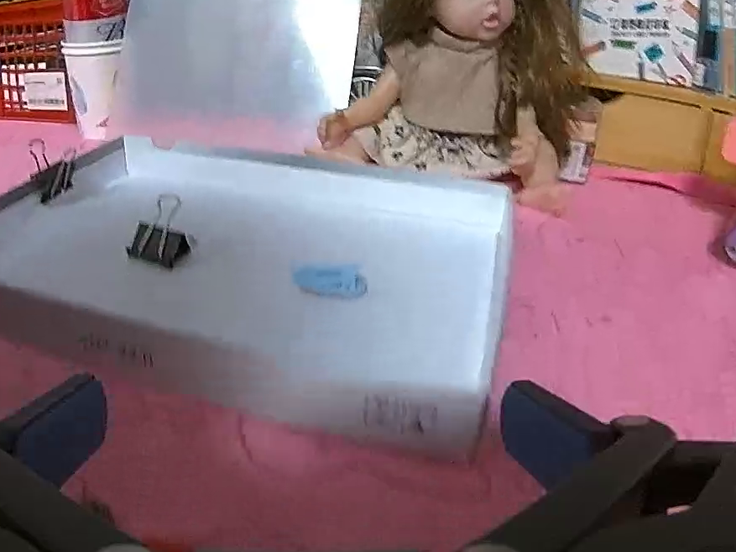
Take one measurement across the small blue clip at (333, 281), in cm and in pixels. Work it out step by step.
Actual span ~ 3.8 cm
Opposite edges: (294, 281), (366, 281)
Apparent span = 366 - 294 = 72 px
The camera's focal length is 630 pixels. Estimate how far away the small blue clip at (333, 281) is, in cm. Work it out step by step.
Depth = focal length * actual span / apparent span = 630 * 3.8 / 72 = 33.2 cm
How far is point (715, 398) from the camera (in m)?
0.249
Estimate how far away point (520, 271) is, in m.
0.367
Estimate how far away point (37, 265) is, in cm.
34.6
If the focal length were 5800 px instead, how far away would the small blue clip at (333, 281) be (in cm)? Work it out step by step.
Depth = focal length * actual span / apparent span = 5800 * 3.8 / 72 = 306.1 cm
